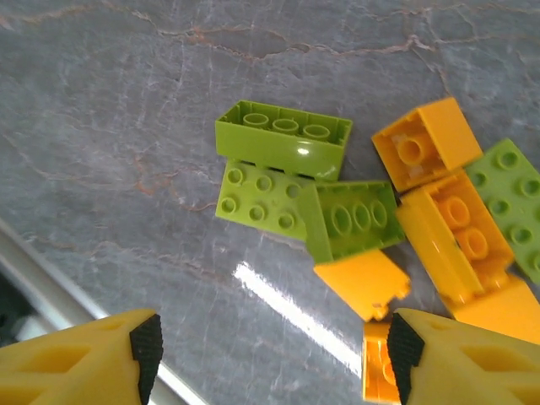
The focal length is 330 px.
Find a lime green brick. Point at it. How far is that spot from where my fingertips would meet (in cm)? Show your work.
Where the fingertips would meet: pixel (274, 323), depth ≈ 9.3 cm
Lime green brick: pixel (349, 218), depth ≈ 14.1 cm
Forward = object depth - fingertip depth = 14.1 - 9.3 = 4.8 cm
Right of the fingertips ≈ 3.2 cm
Down from the fingertips ≈ -2.7 cm
Straight-line distance = √(forward² + right² + down²) = √(4.8² + 3.2² + (-2.7)²) = 6.4 cm
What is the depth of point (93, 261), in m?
0.224
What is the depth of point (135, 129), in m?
0.212
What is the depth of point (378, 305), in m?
0.164
